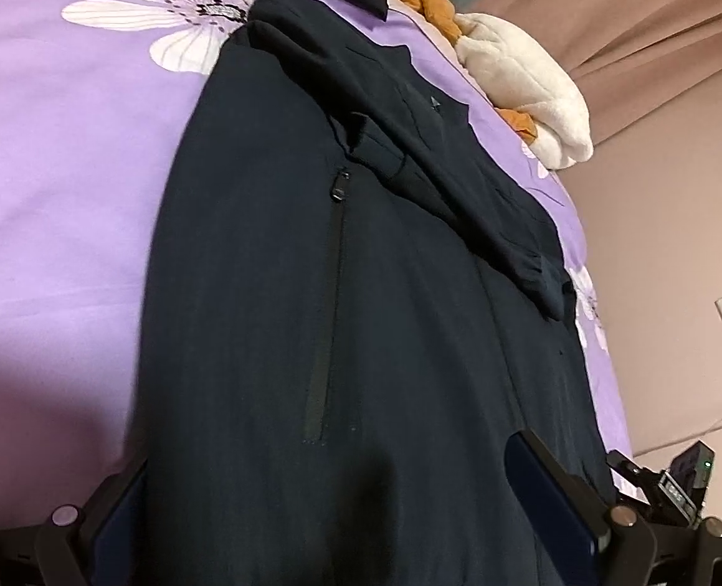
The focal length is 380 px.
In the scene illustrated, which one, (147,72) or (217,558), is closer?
(217,558)

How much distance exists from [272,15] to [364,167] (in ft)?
0.510

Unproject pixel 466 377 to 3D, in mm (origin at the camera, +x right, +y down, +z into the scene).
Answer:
(65, 50, 224)

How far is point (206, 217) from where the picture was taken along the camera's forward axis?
5.57 inches

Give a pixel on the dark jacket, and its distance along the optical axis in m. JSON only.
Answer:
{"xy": [349, 324], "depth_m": 0.173}

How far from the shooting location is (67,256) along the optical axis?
0.326 feet

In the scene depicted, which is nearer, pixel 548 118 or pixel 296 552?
pixel 296 552

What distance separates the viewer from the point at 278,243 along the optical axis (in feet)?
0.540

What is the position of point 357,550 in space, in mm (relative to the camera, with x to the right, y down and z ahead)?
(-1, 93, 116)

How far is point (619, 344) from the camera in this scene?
107.7 cm

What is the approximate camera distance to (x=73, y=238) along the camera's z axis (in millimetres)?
103

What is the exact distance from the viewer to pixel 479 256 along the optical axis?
1.148ft

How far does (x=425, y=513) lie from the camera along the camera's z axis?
14.8 centimetres

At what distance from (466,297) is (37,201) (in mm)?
271

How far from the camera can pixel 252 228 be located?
0.158 m

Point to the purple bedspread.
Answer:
(6,167)

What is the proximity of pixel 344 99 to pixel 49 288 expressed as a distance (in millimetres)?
231

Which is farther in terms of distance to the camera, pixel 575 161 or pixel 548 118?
pixel 575 161

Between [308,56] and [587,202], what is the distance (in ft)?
5.095
